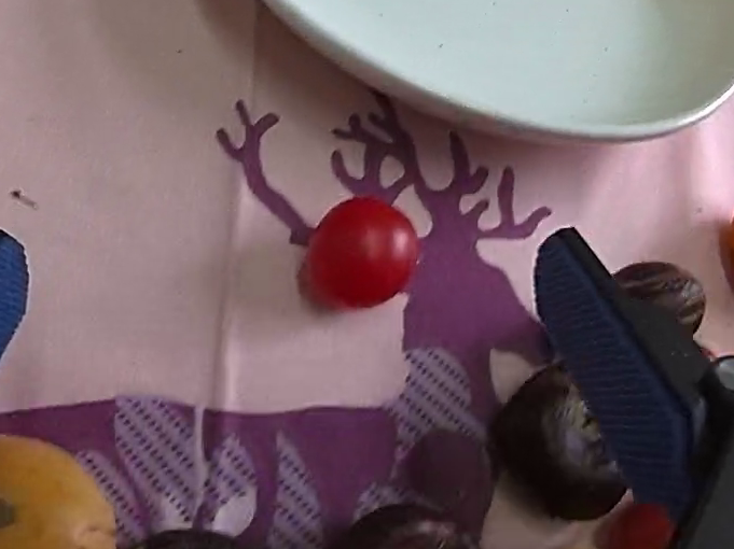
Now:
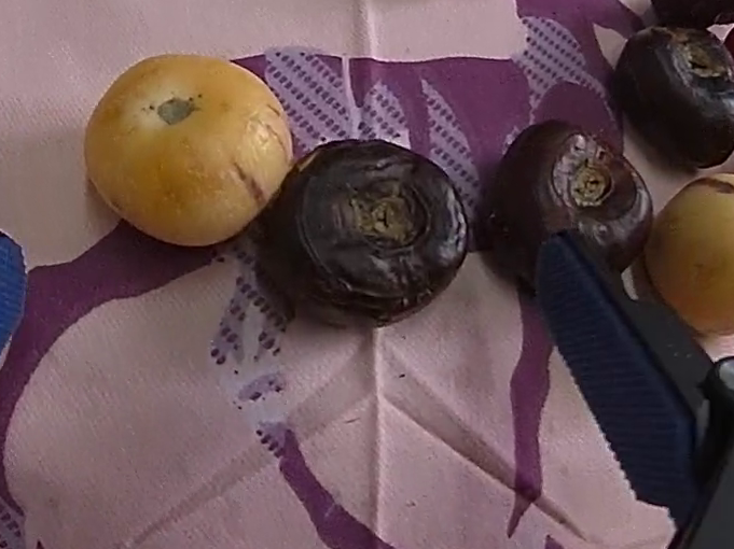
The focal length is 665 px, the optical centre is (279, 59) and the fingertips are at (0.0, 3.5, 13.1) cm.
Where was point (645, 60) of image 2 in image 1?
[528, 419]
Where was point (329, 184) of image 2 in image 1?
out of view
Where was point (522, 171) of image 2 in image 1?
out of view
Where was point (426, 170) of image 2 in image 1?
out of view
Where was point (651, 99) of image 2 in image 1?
[527, 459]
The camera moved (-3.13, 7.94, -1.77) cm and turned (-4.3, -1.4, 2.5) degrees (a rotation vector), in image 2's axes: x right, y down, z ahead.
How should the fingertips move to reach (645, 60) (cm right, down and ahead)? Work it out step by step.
In image 1: (528, 419)
Lens distortion: too large to triangulate
Depth by eye ≈ 16.5 cm
Right of the camera ≈ 10.2 cm
Down from the camera ≈ 0.0 cm
From the fingertips = (right, down, depth) - fingertips = (10.2, 0.0, 16.5) - (0.0, 3.5, 13.1) = (10.2, -3.5, 3.4) cm
Is that point where the fingertips would close? no
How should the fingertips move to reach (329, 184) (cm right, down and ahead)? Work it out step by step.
In image 1: out of view, so can't triangulate
Depth by eye ≈ 13.2 cm
Right of the camera = (x - centre x) * depth / focal length = (329 - 279) * 13.2 / 665 = 1.0 cm
Down from the camera = (y - centre y) * depth / focal length = (184 - 59) * 13.2 / 665 = 2.5 cm
From the fingertips = (right, down, depth) - fingertips = (1.0, 2.5, 13.2) - (0.0, 3.5, 13.1) = (1.0, -1.0, 0.1) cm
Is that point where the fingertips would close? yes
